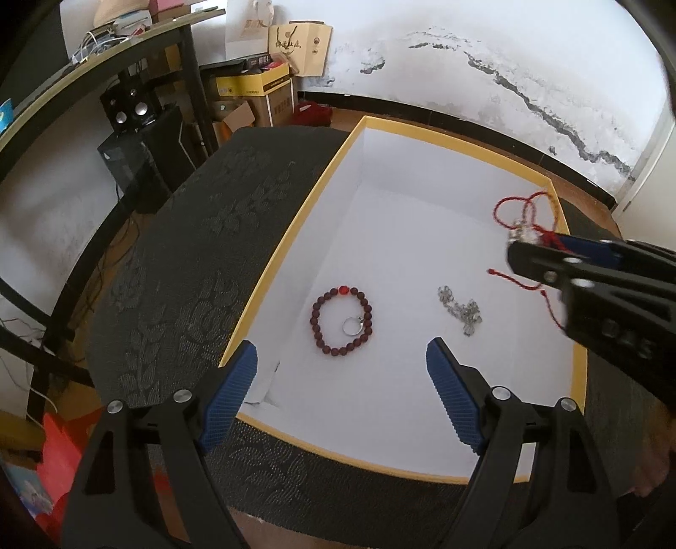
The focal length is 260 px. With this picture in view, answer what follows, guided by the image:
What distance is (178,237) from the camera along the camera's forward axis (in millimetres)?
299

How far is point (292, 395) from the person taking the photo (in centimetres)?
20.6

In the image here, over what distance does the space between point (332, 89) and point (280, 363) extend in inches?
63.58

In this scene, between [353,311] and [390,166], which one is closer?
[353,311]

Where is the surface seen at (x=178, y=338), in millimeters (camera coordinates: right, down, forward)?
(-171, 69, 232)

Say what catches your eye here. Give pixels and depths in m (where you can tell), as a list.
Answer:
- yellow-edged box [271, 270]: 0.157 m
- beaded bracelet [341, 321]

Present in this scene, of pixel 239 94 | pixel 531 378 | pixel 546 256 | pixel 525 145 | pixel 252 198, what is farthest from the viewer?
pixel 525 145

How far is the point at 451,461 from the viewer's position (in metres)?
0.173

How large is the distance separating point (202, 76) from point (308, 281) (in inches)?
43.90

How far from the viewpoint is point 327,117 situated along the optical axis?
1227 millimetres

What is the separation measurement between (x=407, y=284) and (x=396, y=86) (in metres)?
1.437

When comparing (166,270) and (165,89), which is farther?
(165,89)

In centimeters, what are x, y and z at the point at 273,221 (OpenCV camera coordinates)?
(-8.2, -6.6, 31.2)

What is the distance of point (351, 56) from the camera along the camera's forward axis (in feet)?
3.529

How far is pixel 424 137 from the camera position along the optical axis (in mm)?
249

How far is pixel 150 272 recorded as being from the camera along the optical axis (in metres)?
0.271

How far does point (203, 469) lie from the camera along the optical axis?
43mm

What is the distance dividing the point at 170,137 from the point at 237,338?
92.5cm
